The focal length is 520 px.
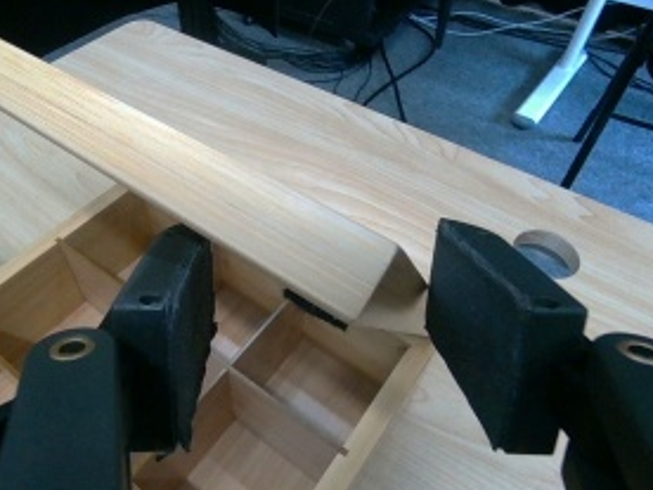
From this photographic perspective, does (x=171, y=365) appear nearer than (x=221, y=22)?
Yes

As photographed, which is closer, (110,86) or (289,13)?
(110,86)

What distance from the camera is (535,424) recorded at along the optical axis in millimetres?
79

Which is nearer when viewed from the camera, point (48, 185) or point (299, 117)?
point (48, 185)

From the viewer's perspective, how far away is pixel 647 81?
5.583ft

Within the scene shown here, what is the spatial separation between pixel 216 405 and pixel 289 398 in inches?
2.44

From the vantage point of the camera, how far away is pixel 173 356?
0.234 ft

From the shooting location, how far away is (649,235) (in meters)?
0.45

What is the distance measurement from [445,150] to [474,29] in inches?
61.76

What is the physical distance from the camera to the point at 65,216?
0.41 m

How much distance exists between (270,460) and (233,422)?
31mm

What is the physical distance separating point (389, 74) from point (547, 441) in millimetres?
1684

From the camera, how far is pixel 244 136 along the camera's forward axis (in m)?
0.49

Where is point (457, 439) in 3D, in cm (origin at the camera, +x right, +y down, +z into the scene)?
(7.8, 11.7, 32.2)

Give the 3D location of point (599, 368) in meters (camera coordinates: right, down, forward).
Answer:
(0.034, 0.015, 0.068)

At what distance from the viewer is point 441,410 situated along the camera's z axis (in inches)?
13.10

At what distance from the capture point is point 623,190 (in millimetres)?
1380

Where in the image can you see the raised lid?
(128, 152)
